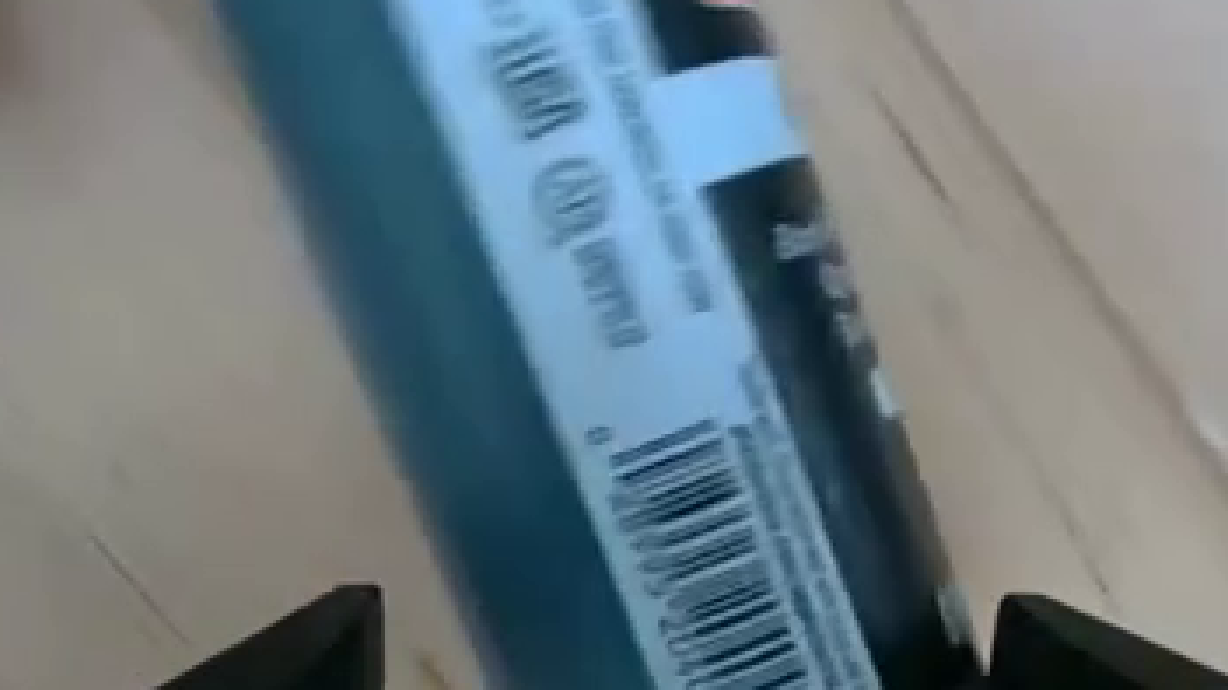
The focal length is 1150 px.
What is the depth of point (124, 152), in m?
0.136
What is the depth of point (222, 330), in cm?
13.9
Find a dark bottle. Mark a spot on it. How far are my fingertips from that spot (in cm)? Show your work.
Where the fingertips would meet: at (696, 638), depth ≈ 10.9 cm
Dark bottle: at (586, 366), depth ≈ 8.9 cm
Ahead = object depth - fingertip depth = 8.9 - 10.9 = -2.0 cm
Right of the fingertips ≈ -1.1 cm
Down from the fingertips ≈ -2.5 cm
Distance = sqrt(ahead^2 + right^2 + down^2) = sqrt((-2.0)^2 + (-1.1)^2 + (-2.5)^2) = 3.4 cm
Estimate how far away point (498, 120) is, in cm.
8.6
